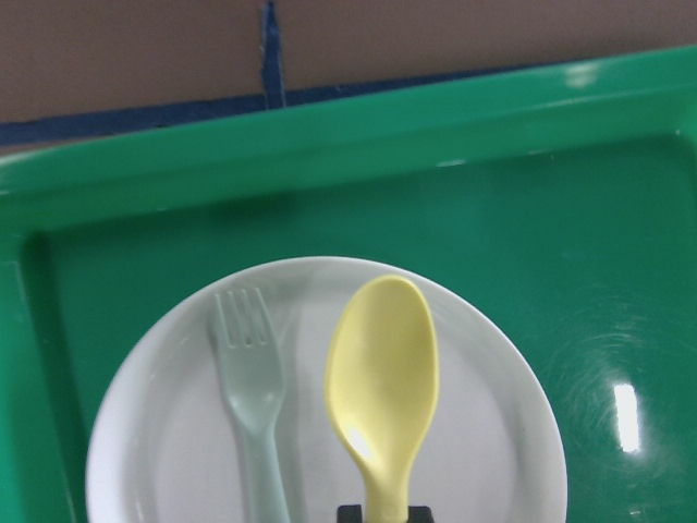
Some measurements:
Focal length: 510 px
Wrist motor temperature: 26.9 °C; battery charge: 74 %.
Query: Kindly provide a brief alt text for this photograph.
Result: Spoon and fork with a white plate on a green tray
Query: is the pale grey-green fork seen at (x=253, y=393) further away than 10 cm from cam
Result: yes
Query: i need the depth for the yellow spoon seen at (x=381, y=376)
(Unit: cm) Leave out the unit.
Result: 15.7
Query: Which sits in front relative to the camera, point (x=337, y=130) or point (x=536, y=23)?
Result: point (x=337, y=130)
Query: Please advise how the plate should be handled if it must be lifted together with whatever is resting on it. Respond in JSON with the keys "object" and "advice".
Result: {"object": "plate", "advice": "Grip the rim securely, keep the plate level and lift it slowly so that nothing slides off."}
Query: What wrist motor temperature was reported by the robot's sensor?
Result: The reported wrist motor temperature was 26.9 °C.
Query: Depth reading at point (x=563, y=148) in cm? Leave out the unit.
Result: 20.8
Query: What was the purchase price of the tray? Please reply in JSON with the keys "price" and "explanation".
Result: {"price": null, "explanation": "The price of the tray cannot be determined from the photograph."}
